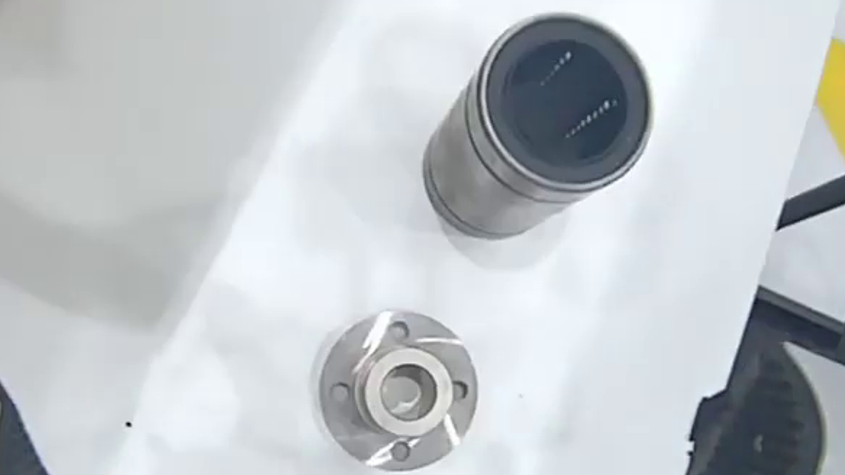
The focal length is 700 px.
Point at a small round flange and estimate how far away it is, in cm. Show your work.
Position in the image: (394, 390)
Edges: (315, 391), (477, 391)
Apparent span = 477 - 315 = 162 px
Actual span ≈ 5.8 cm
Distance from the camera = focal length · actual span / apparent span = 700 · 5.8 / 162 = 25.1 cm
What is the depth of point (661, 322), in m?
0.266
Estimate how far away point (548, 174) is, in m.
0.190
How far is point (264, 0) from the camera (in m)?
0.253
